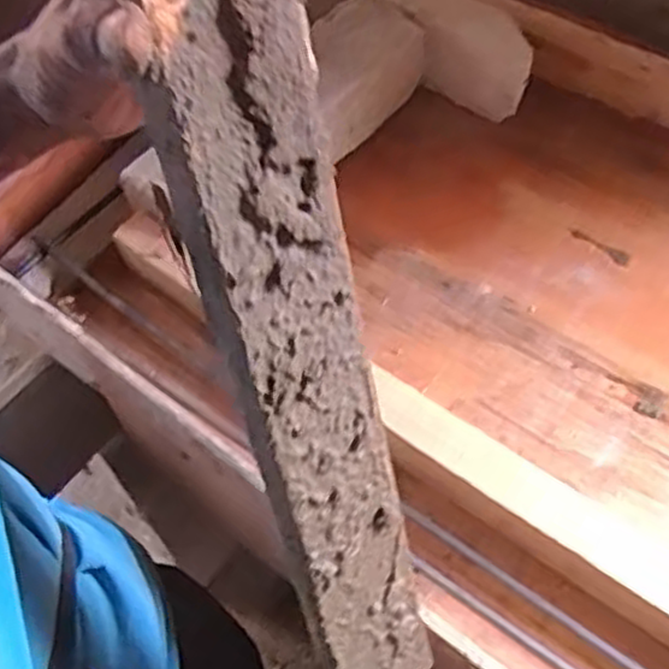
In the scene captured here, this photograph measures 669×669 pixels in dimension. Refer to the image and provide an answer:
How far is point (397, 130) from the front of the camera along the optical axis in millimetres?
784

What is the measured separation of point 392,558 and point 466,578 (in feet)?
0.515

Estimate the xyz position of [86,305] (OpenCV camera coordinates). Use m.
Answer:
(-0.207, -0.025, 0.668)

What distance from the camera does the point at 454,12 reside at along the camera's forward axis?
750 millimetres

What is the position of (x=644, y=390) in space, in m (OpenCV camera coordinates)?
(0.228, 0.041, 0.605)

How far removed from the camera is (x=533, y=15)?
2.481 feet

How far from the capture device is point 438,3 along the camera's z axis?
2.495ft

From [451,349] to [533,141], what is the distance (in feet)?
0.823

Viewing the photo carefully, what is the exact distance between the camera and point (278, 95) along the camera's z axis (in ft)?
0.919

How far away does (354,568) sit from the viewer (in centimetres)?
38.0

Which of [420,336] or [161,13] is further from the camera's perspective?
[420,336]

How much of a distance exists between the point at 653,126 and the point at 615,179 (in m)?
0.068

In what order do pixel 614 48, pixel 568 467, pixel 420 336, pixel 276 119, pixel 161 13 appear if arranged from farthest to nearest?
pixel 614 48 → pixel 420 336 → pixel 568 467 → pixel 276 119 → pixel 161 13

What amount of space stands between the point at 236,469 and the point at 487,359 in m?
0.218

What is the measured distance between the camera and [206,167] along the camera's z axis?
277mm

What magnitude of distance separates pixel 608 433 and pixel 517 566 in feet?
0.399

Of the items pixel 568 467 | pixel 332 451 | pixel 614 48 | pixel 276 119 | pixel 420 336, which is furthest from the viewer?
pixel 614 48

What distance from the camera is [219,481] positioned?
1.835 feet

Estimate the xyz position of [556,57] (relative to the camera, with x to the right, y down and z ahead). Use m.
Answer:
(0.201, -0.251, 0.755)

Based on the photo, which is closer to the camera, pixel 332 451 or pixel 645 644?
pixel 332 451

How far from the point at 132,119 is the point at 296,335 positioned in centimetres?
12.9

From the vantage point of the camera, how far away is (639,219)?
69.7 cm

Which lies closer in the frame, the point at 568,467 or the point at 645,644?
the point at 645,644
